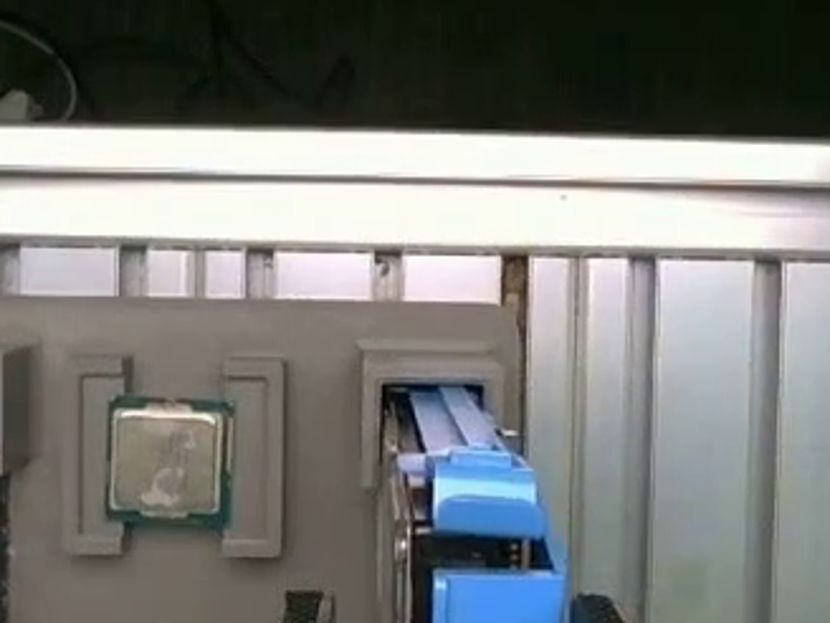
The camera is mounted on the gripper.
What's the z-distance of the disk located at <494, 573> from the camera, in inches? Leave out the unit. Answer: 6.1
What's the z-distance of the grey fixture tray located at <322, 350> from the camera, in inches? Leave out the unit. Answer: 12.0
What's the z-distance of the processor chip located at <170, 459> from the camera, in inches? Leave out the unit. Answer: 11.5
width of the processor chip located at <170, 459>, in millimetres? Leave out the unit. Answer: 35
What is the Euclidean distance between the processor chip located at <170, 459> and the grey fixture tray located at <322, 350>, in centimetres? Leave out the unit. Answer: 5.5
